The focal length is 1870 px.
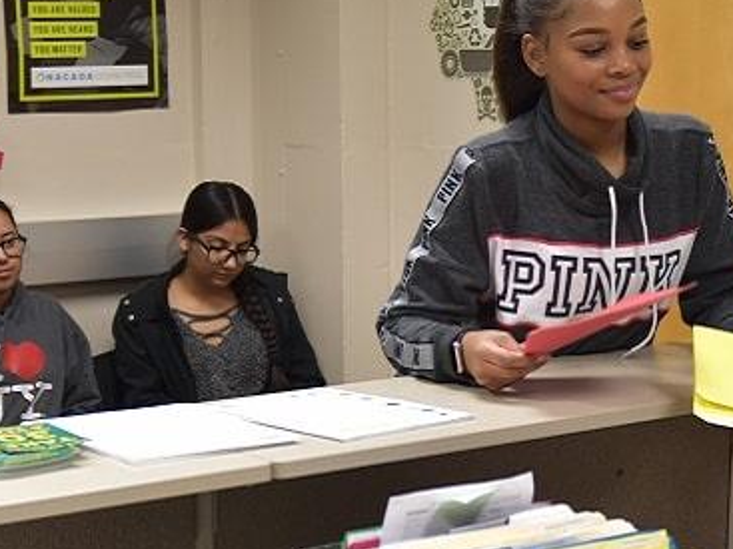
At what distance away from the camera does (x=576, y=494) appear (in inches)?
98.0

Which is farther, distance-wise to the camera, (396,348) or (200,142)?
(200,142)

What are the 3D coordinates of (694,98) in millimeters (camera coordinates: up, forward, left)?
(409, 4349, -763)

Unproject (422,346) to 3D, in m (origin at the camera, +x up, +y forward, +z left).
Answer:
(-0.09, 2.46, -0.07)

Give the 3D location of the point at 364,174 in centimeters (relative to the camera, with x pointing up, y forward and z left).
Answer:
(25, 466, 0)

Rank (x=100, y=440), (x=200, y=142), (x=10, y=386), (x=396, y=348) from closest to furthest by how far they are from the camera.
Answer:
(x=100, y=440) < (x=396, y=348) < (x=10, y=386) < (x=200, y=142)

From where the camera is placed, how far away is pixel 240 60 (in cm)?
490

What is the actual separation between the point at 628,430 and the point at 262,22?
8.43ft

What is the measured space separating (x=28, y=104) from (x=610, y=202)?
2.36 metres

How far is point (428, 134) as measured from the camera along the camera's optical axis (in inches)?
180

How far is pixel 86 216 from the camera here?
4690 millimetres

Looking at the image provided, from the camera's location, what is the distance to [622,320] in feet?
7.72

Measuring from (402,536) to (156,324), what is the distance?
2.46 metres

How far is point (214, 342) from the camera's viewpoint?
442 cm

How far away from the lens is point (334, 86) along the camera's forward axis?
4.62m

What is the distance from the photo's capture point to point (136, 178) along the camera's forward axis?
4.77 metres

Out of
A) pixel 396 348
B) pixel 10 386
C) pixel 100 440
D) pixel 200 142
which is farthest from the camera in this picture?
pixel 200 142

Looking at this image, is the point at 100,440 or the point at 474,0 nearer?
the point at 100,440

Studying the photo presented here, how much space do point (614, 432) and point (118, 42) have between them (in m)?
2.52

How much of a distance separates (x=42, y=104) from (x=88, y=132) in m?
0.14

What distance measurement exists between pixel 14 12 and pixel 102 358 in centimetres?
86

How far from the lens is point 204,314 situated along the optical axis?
4.45 metres

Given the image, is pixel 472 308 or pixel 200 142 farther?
pixel 200 142
